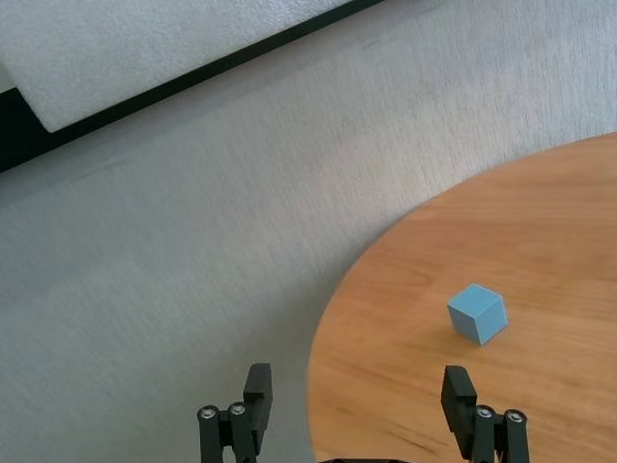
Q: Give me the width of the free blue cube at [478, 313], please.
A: Somewhere near 4.4 cm.
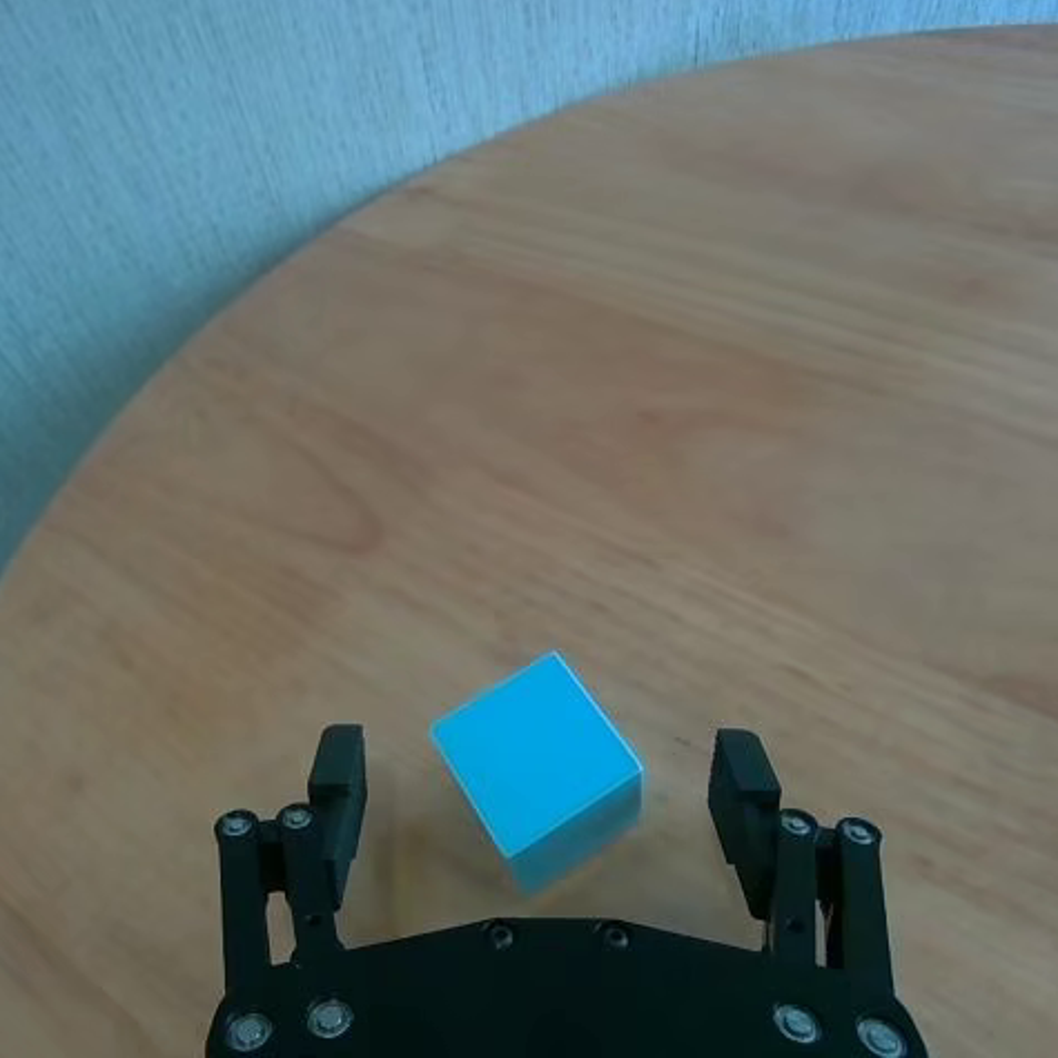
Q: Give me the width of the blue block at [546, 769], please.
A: Somewhere near 3.0 cm.
